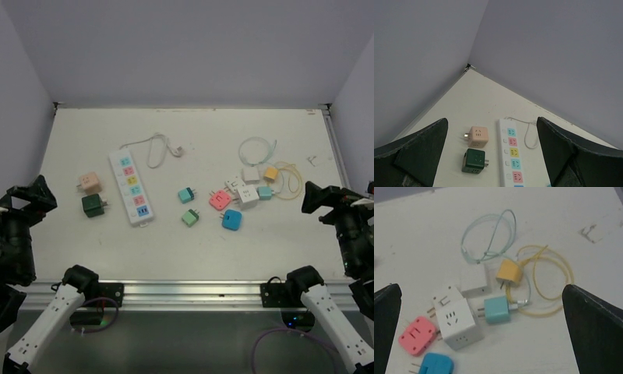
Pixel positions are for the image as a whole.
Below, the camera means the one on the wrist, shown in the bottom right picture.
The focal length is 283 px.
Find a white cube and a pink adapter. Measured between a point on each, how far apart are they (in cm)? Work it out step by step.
White cube: at (456, 318), depth ~ 46.8 cm
Pink adapter: at (418, 336), depth ~ 51.4 cm
Difference in the image plane ~ 8.5 cm
Depth difference = 51.4 - 46.8 = 4.6 cm
Total distance = sqrt(difference in the image plane**2 + depth difference**2) = sqrt(8.5**2 + 4.6**2) = 9.7 cm
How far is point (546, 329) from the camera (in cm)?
48.2
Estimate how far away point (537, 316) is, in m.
0.50
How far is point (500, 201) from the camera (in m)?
0.70
